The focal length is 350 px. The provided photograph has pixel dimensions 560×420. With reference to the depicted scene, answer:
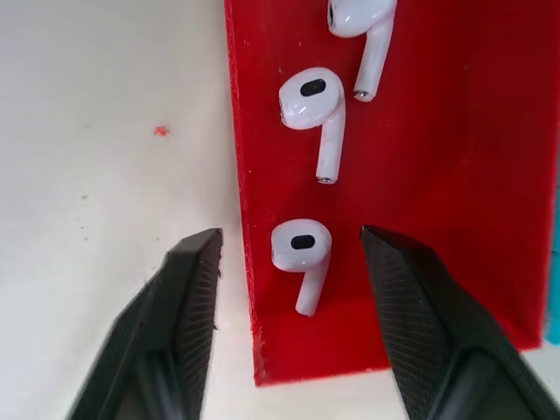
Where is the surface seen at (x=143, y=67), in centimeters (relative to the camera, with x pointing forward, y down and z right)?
(10.1, -4.3, -3.8)

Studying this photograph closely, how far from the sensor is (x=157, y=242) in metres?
0.112

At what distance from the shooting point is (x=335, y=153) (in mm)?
100

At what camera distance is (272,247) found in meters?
0.105

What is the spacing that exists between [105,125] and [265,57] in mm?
52

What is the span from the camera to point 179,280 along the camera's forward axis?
7.0cm

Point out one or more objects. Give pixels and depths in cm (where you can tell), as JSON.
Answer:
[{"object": "earbud", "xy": [302, 249], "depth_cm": 9.7}, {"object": "red tray", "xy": [455, 175]}]

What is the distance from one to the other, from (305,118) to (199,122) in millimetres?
34

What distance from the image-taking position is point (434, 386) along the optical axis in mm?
62

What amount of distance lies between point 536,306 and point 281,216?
2.80 inches

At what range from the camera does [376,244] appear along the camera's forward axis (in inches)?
3.50

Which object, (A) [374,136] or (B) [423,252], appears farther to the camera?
(A) [374,136]

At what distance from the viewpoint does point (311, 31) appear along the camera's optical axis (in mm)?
99

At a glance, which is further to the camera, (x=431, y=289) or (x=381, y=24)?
(x=381, y=24)

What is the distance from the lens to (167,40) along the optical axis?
0.099 m

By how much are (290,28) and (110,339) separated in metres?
0.091

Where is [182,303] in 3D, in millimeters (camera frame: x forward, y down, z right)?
(65, 17, -17)
